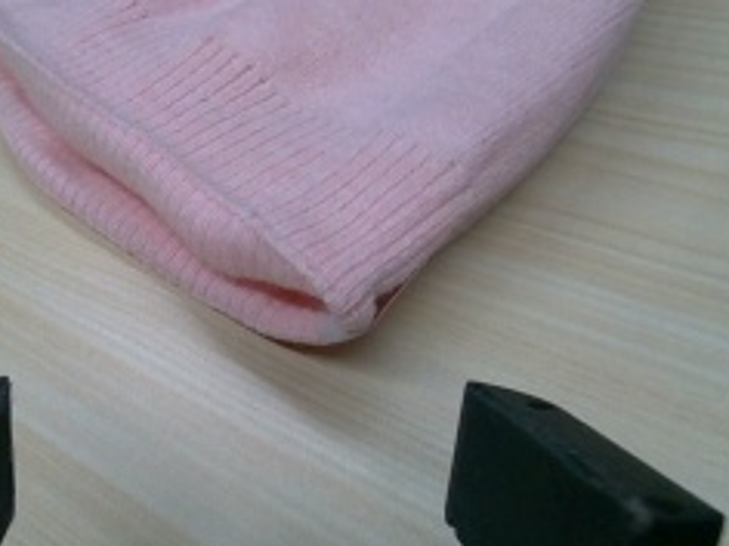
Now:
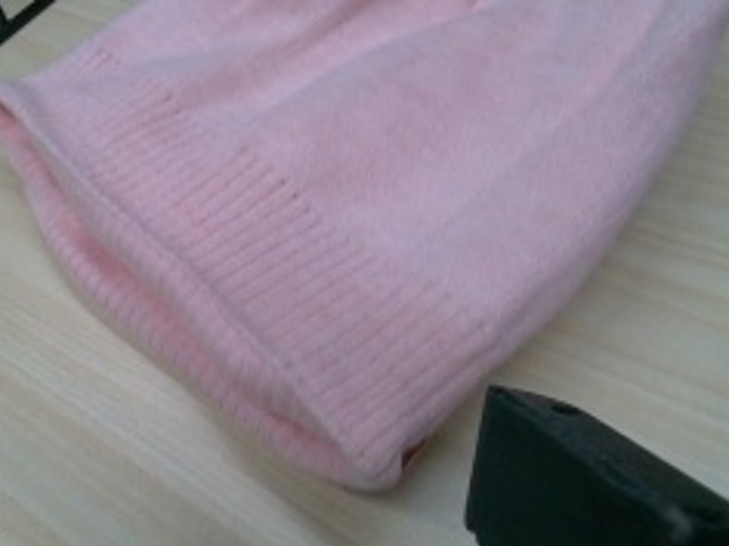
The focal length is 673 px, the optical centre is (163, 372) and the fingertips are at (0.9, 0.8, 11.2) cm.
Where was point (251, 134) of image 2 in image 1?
[217, 26]
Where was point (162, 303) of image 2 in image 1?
[129, 195]
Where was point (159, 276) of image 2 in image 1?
[124, 153]
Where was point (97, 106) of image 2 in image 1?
[63, 15]
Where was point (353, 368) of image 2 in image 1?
[322, 215]
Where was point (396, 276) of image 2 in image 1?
[365, 136]
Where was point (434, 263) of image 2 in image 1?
[402, 120]
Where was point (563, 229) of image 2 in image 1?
[532, 76]
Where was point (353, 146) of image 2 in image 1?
[319, 32]
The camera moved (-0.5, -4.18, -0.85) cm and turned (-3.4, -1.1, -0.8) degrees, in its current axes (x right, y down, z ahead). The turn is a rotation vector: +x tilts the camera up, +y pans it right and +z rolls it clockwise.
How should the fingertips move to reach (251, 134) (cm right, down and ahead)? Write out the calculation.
Match in image 1: (217, 26)
Lens distortion: small
Corrected for the turn = (217, 26) rotated by (3.4, 1.1, 0.8) degrees = (237, -26)
Shift in y = -26 - 134 = -160 px
Pixels from centre = -26 - 372 = -398 px
Depth = (focal length * move down - pixels from centre * move ahead) / shift = (673 * (-4.18) - (-398) * (-0.85)) / (-160) = (-2813.14 - 338.3) / (-160) = -3151.44 / (-160) = 19.7 cm
Right of the camera = (x - centre x) * depth / focal length = (251 - 163) * 19.7 / 673 = 2.6 cm
Down from the camera = (y - centre y) * depth / focal length = (134 - 372) * 19.7 / 673 = -7.0 cm
From the fingertips = (right, down, depth) - fingertips = (2.6, -7.0, 19.7) - (0.9, 0.8, 11.2) = (1.7, -7.8, 8.5) cm
Between the fingers? no
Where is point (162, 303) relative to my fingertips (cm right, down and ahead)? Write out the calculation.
Match in image 1: (129, 195)
Lens distortion: small
Corrected for the turn = (129, 195) rotated by (3.4, 1.1, 0.8) degrees = (144, 151)
Shift in y = 151 - 303 = -152 px
Pixels from centre = 151 - 372 = -221 px
Depth = (focal length * move down - pixels from centre * move ahead) / shift = (673 * (-4.18) - (-221) * (-0.85)) / (-152) = (-2813.14 - 187.85) / (-152) = -3000.99 / (-152) = 19.7 cm
Right of the camera = (x - centre x) * depth / focal length = (162 - 163) * 19.7 / 673 = 0.0 cm
Down from the camera = (y - centre y) * depth / focal length = (303 - 372) * 19.7 / 673 = -2.0 cm
From the fingertips = (right, down, depth) - fingertips = (0.0, -2.0, 19.7) - (0.9, 0.8, 11.2) = (-0.9, -2.8, 8.5) cm
Between the fingers? no
